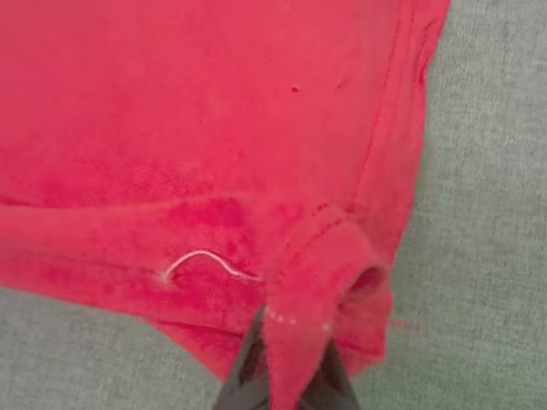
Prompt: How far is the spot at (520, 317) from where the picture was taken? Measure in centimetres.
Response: 14.1 centimetres, roughly.

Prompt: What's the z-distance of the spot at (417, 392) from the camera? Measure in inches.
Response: 5.5 inches from the camera.

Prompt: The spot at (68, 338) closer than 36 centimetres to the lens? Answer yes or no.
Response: yes

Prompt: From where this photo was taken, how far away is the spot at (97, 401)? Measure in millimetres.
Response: Maybe 159 millimetres.

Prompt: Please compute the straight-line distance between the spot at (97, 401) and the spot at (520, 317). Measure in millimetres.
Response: Close to 139 millimetres.

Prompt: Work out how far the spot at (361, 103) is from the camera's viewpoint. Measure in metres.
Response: Maybe 0.159 metres.

